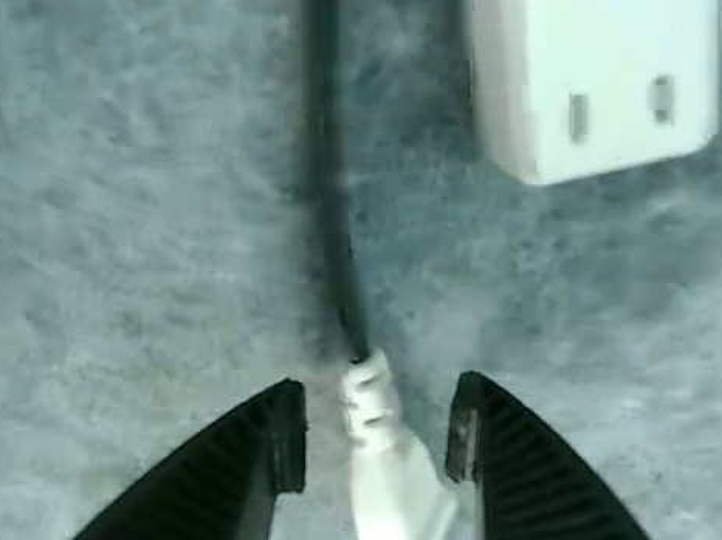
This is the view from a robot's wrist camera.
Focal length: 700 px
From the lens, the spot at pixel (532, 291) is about 12.6 cm away.
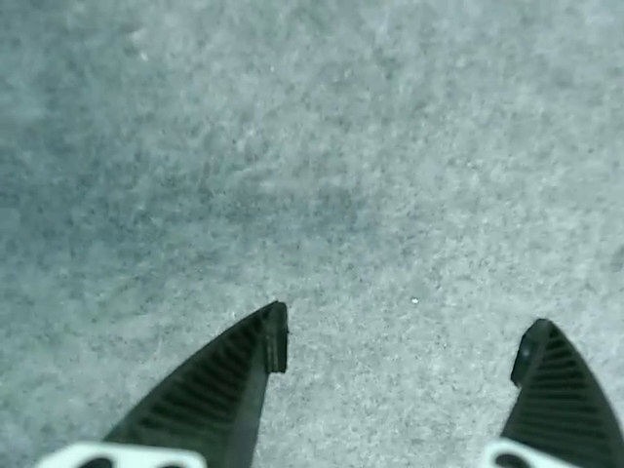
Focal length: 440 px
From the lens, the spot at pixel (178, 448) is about 7.7 cm away.
